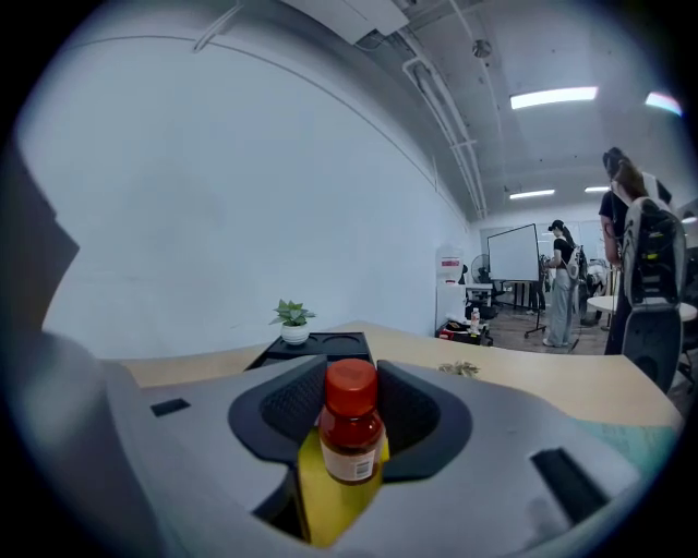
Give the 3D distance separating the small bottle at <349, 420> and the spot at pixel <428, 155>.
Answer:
2961 mm.
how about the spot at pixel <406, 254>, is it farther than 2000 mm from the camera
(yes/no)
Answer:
No.
